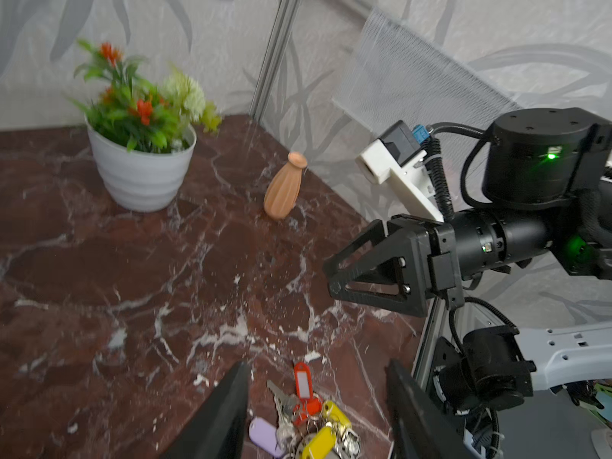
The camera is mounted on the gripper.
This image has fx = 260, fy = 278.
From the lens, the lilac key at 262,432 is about 29.4 centimetres away.
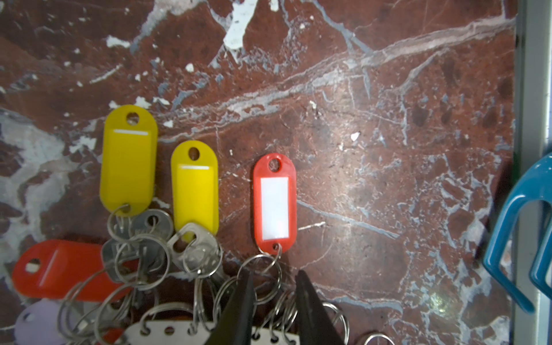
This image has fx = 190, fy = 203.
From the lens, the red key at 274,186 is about 9.8 centimetres away.
